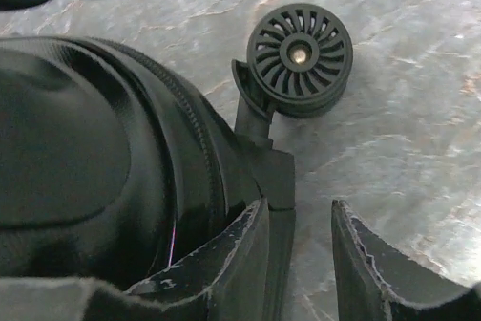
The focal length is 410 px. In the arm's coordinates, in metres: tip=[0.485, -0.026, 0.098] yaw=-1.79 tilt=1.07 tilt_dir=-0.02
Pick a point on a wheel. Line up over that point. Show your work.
Wheel: at (300, 44)
Going straight down, the gripper lands at: (352, 212)
Gap right in the image: about -0.016 m
Gap up in the image: about 0.085 m
Image right, in the arm's axes = (cos(yaw), sin(yaw)) = (cos(-1.79), sin(-1.79)) = (-0.217, -0.976)
Image up, in the arm's axes = (-sin(yaw), cos(yaw)) = (0.976, -0.217)
Move = gap right * image right + gap up * image up = -0.016 * (-0.217, -0.976) + 0.085 * (0.976, -0.217) = (0.086, -0.003) m
Target = tip + move = (0.485, -0.026) + (0.086, -0.003) = (0.571, -0.029) m
Distance to move = sqrt(0.086^2 + (-0.003)^2) = 0.086 m
Lined up to begin with (within 0.02 m)? 0.086 >= 0.02, so no
